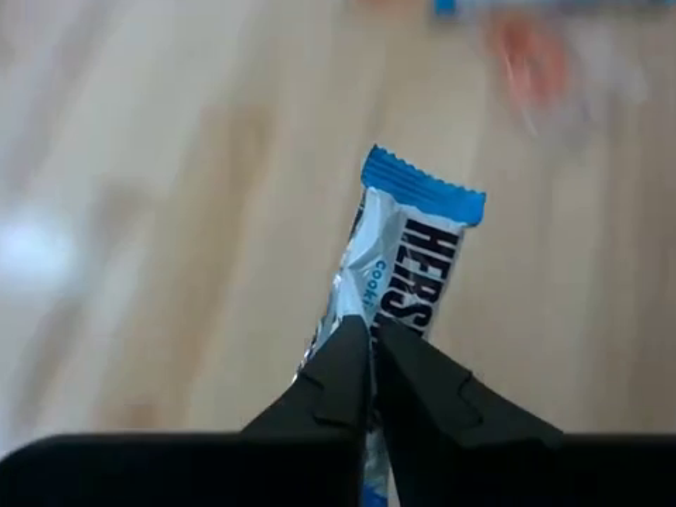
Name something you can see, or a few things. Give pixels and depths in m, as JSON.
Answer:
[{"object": "blue-and-white bar", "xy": [413, 261], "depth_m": 0.110}]

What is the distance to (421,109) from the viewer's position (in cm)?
18.9

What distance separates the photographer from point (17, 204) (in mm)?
231

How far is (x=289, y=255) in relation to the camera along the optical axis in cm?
18.3

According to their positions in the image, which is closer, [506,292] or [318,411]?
[318,411]

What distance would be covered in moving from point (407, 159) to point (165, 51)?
0.489 feet

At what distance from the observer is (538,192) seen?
0.544ft

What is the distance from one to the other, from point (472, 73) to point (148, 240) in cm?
15.6

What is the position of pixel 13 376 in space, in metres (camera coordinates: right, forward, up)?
(-0.144, 0.198, -0.055)

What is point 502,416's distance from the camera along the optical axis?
6.2 centimetres

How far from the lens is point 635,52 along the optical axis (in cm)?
17.3

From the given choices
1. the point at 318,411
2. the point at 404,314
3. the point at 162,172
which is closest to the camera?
the point at 318,411

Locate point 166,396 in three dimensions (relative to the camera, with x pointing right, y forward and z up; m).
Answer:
(-0.067, 0.177, -0.056)

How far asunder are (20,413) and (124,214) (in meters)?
0.096

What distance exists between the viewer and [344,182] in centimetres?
18.7

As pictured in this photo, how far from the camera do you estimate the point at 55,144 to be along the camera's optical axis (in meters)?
0.238

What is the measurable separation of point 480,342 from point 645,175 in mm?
82

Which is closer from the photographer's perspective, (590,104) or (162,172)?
(590,104)
